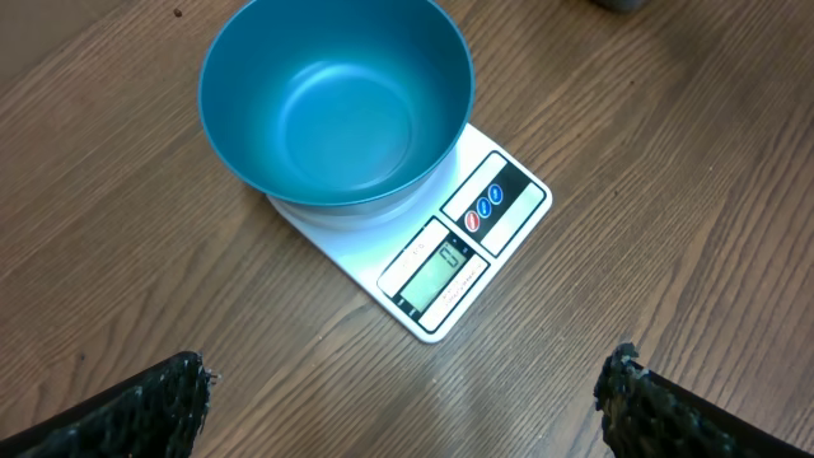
1. How much left-right adjustment before the fingers are lined up with the blue bowl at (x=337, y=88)?
My estimate is 5.5 cm to the left.
2. How much left-right adjustment before the fingers are lined up with the white scale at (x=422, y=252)?
My estimate is 1.0 cm to the right.
3. Is the blue bowl beyond where the jaws end up after a 10 cm advance along their pointing direction?
Yes
4. Say whether I should move up or down, in my camera's view, to point at the blue bowl.
It's up.
